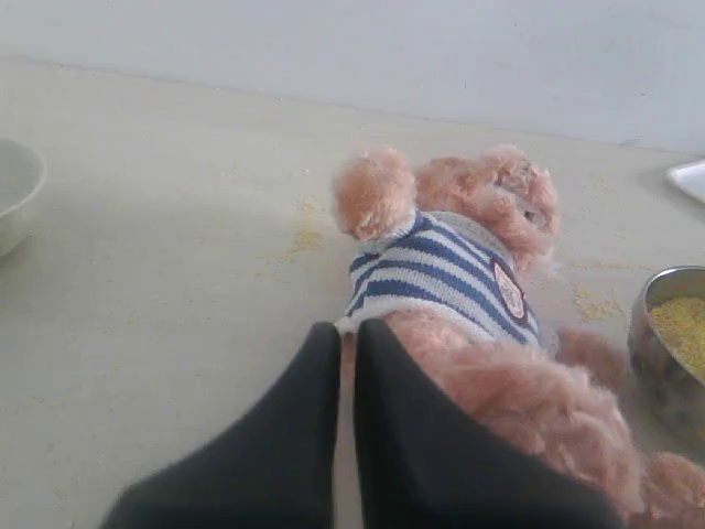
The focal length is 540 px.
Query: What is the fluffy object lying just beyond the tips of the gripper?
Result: It is a stuffed toy animal wearing a striped top.
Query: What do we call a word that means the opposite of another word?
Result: A word with the opposite meaning is called an antonym.
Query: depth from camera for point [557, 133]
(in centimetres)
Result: about 67.5 centimeters
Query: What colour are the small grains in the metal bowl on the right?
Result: Yellow
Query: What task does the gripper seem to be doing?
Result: Reaching to grasp a plush toy
